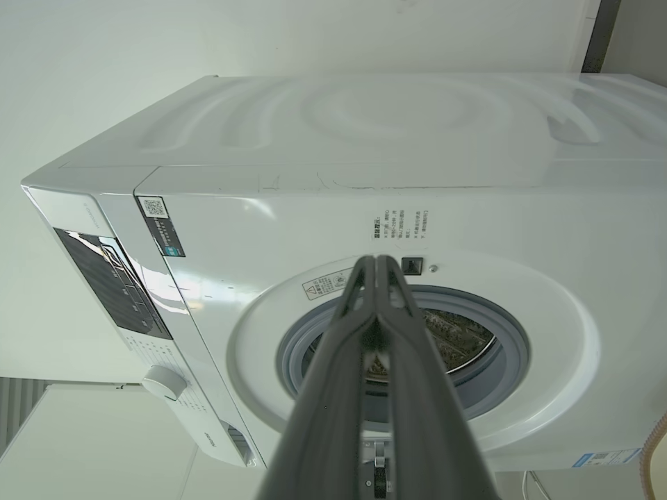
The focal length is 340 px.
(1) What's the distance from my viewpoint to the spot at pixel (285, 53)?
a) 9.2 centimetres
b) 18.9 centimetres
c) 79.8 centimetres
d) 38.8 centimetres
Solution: c
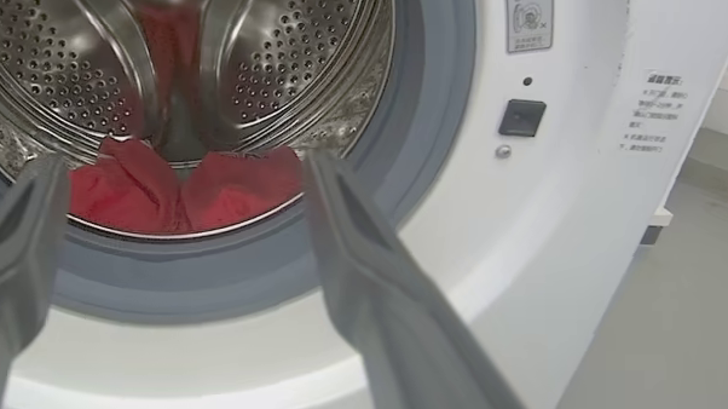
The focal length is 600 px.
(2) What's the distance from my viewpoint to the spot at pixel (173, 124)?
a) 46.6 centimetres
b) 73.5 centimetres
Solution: b
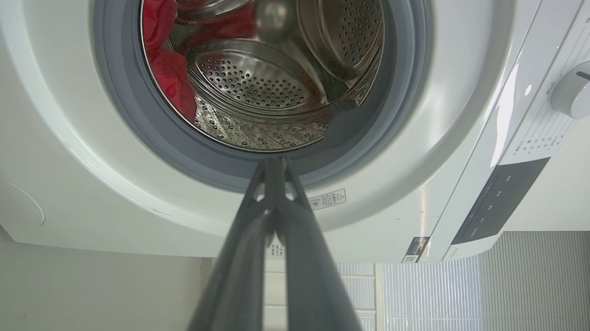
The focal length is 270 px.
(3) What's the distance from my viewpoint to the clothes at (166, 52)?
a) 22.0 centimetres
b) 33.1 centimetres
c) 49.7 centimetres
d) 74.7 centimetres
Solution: c
